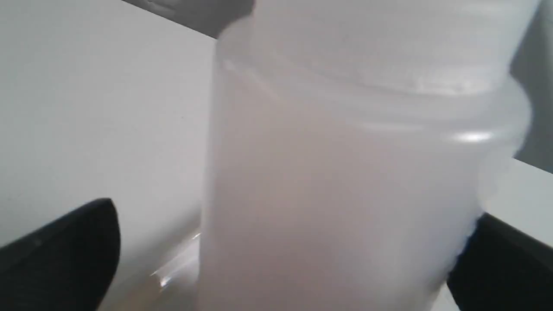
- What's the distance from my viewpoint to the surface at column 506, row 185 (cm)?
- 37.5 cm.
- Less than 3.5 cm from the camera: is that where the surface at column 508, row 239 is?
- No.
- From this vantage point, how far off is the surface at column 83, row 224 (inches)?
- 3.6 in.
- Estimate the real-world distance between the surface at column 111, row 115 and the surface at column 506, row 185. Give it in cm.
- 36.4 cm.
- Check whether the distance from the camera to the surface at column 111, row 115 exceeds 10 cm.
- Yes.
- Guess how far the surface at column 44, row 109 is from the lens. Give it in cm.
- 29.3 cm.
